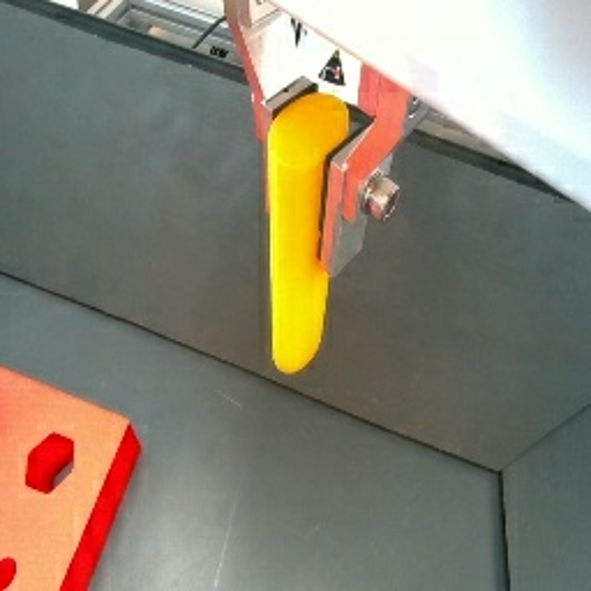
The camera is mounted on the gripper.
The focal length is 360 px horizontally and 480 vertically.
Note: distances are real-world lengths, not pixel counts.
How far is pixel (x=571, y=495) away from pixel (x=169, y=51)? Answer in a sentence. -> As the crow flies, pixel (x=571, y=495) to pixel (x=169, y=51) is 48.9 centimeters.
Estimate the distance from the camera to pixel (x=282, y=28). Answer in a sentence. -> Seen from the camera, pixel (x=282, y=28) lies at a depth of 12.1 centimeters.
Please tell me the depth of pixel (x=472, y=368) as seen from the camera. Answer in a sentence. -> Pixel (x=472, y=368) lies at roughly 34.9 centimeters from the camera.
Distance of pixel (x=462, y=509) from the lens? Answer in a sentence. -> Relative to the camera, pixel (x=462, y=509) sits at a depth of 34.9 centimeters.
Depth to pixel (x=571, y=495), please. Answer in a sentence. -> Pixel (x=571, y=495) is at a depth of 31.7 centimeters.
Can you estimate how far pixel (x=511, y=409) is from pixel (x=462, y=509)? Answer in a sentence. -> The vector from pixel (x=462, y=509) to pixel (x=511, y=409) has a length of 8.7 centimeters.
